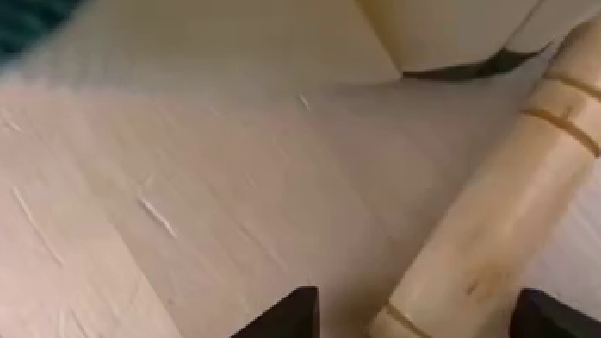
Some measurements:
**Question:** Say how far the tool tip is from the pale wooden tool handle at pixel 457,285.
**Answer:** It measures 1.5 centimetres.

